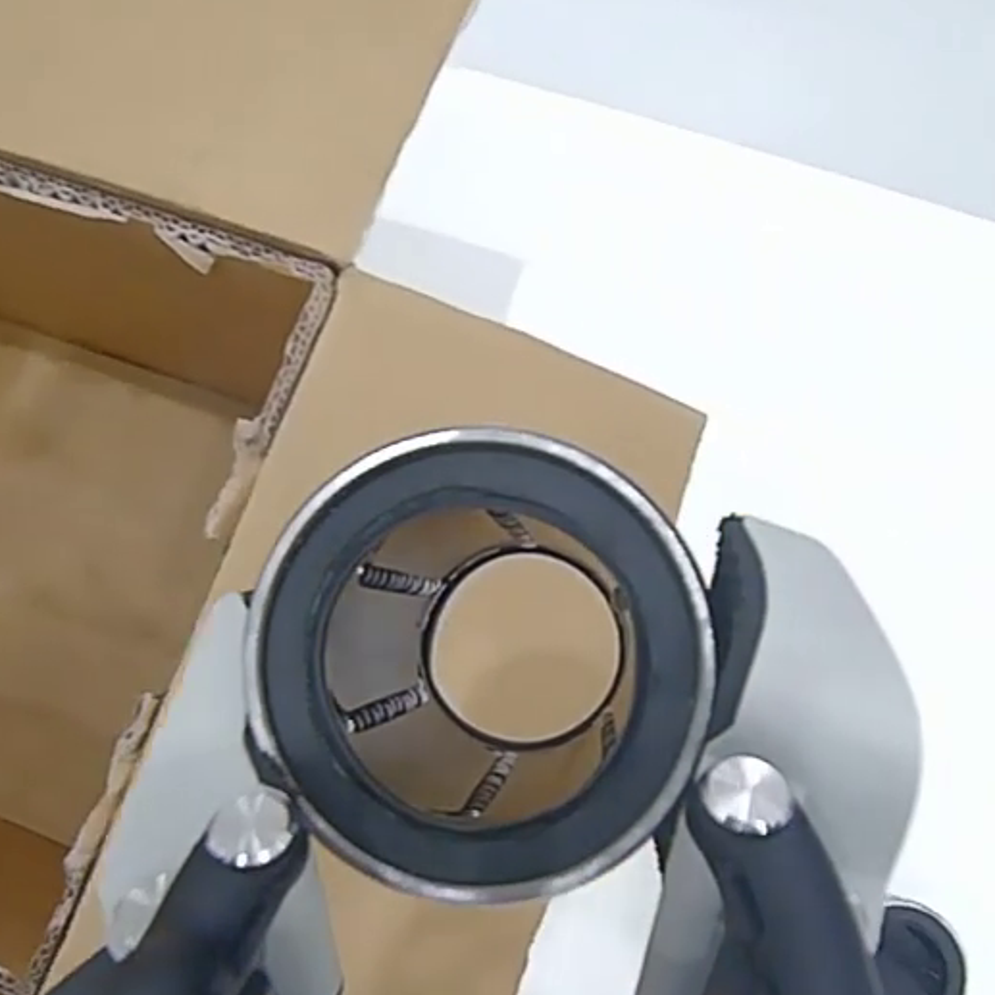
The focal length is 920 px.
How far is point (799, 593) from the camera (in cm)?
10.0
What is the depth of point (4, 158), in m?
0.29
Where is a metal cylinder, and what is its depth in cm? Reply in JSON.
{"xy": [480, 637], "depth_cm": 26.3}
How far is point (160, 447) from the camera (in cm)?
43.4
